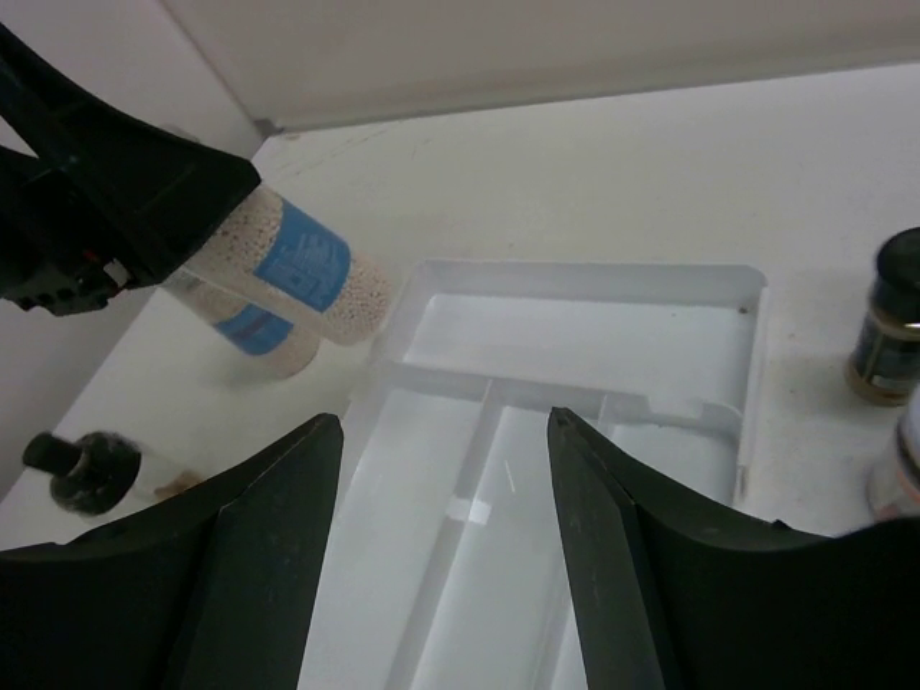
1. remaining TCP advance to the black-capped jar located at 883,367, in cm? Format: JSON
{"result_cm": 10.0}
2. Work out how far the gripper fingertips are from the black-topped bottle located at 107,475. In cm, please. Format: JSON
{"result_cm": 34.1}
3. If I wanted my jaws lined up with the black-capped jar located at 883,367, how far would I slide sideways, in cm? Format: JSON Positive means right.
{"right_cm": 22.7}
